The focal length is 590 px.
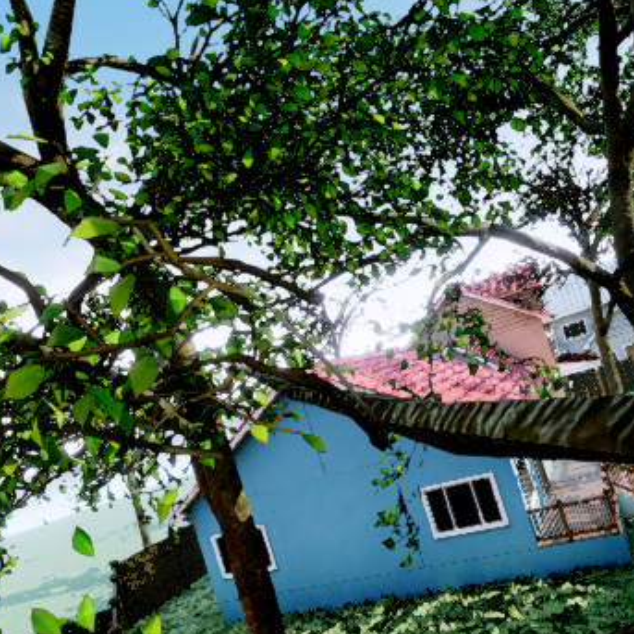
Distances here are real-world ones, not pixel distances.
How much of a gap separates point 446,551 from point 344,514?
296 centimetres

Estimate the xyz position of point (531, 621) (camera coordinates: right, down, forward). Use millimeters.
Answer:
(4552, 6487, 11749)

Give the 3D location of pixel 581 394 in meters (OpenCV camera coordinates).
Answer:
(17.03, 5.16, 37.11)

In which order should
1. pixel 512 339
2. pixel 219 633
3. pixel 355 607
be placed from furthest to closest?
pixel 512 339 → pixel 219 633 → pixel 355 607

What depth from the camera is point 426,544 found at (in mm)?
15179

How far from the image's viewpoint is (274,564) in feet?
55.9

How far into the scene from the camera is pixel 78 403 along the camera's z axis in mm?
2193

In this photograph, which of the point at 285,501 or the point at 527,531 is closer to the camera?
the point at 527,531

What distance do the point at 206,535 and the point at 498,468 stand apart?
9320 mm

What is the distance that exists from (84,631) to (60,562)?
35234mm

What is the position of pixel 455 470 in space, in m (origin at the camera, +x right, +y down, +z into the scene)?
(3.62, 4.05, 14.88)

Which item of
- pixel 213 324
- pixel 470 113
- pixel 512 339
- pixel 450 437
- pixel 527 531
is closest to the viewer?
pixel 450 437

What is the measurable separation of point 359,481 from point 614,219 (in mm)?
9261

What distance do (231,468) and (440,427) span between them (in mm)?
6492

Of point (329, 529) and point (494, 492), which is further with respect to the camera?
point (329, 529)

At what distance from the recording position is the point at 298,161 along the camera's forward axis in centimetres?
455

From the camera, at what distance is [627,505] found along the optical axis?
642 inches

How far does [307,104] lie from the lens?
5.05 meters

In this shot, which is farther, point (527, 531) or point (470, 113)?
point (527, 531)

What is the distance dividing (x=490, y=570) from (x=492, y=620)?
66.1 inches

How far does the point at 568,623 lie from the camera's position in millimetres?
11552

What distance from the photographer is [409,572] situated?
1536 cm

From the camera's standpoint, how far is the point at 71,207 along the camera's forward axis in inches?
86.8
